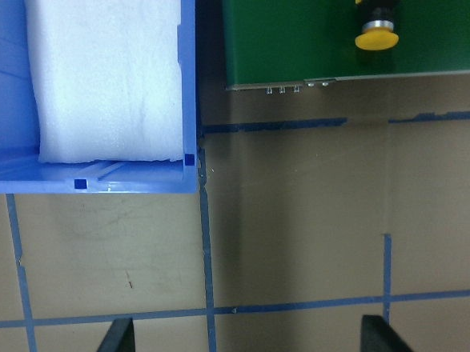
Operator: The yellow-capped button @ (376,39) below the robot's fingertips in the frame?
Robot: No
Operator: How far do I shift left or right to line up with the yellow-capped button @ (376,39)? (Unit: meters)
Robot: Right: 0.140 m
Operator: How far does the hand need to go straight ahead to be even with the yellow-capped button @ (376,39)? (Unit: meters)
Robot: 0.219 m
